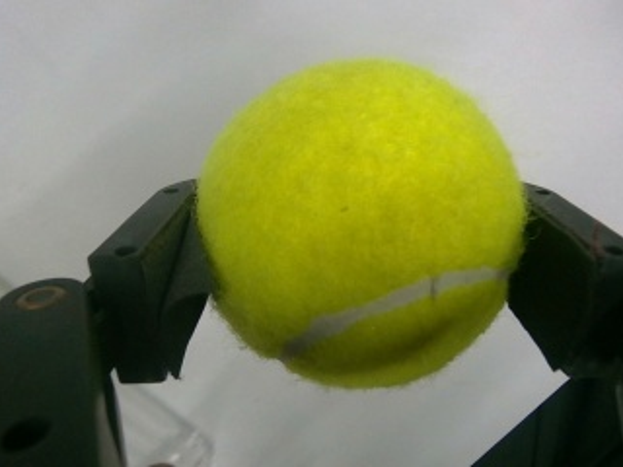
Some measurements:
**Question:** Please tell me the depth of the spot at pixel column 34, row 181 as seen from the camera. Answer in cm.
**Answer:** 18 centimetres

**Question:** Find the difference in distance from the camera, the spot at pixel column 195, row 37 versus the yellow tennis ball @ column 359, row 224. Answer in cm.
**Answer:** 12 centimetres

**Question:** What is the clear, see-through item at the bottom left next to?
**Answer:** The dark left gripper finger

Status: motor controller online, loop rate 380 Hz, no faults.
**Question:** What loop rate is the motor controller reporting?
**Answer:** The motor controller is reporting a loop rate of 380 Hz.

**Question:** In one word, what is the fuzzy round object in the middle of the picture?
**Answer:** Ball

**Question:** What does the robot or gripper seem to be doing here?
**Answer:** It seems to be gripping a tennis ball between its two fingers.

